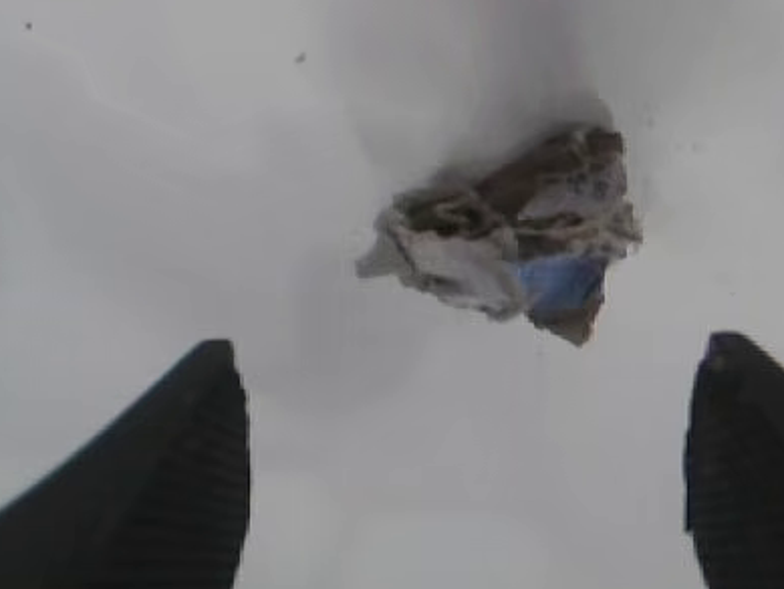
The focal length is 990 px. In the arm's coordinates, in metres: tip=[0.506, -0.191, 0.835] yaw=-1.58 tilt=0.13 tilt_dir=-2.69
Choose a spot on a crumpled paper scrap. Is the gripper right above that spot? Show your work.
Crumpled paper scrap: at (506, 241)
Where the gripper would land: (449, 234)
Offset right in the picture ≈ 0.007 m
Offset up in the picture ≈ 0.004 m
Picture right, in the arm's axes = (cos(yaw), sin(yaw)) = (cos(-1.58), sin(-1.58)) = (-0.009, -1.000)
Picture up, in the arm's axes = (-sin(yaw), cos(yaw)) = (1.000, -0.009)
Move = offset right × picture right + offset up × picture up = 0.007 × (-0.009, -1.000) + 0.004 × (1.000, -0.009) = (0.004, -0.007) m
New position = tip + move = (0.506, -0.191) + (0.004, -0.007) = (0.510, -0.198) m
Distance to move = √(0.004² + (-0.007)²) = 0.008 m
Lined up (within 0.02 m)? 0.008 < 0.02, so yes
